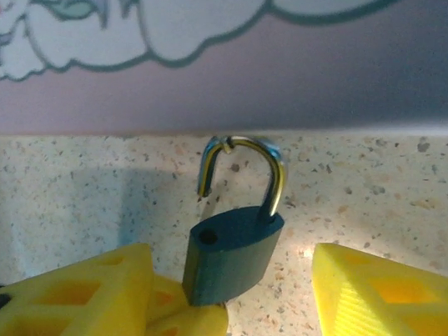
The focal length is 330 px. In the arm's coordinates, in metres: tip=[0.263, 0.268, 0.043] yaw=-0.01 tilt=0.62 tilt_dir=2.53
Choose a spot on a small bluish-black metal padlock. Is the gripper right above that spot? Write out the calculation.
Small bluish-black metal padlock: pixel (233, 257)
Going straight down, the gripper lands at: (276, 223)
Gap right in the image ≈ 0.009 m, after correcting for the viewing angle (in raw pixels, the point is left of the landing spot)
Gap up in the image ≈ 0.010 m, after correcting for the viewing angle (in raw pixels, the point is below the landing spot)
Image right, in the arm's axes = (cos(yaw), sin(yaw)) = (cos(-0.01), sin(-0.01)) = (1.000, -0.010)
Image up, in the arm's axes = (-sin(yaw), cos(yaw)) = (0.010, 1.000)
Move = gap right × image right + gap up × image up = 0.009 × (1.000, -0.010) + 0.010 × (0.010, 1.000) = (0.009, 0.010) m
Target = tip + move = (0.263, 0.268) + (0.009, 0.010) = (0.272, 0.278) m
Length of the move = √(0.009² + 0.010²) = 0.013 m
Lined up (within 0.02 m)? 0.013 < 0.02, so yes
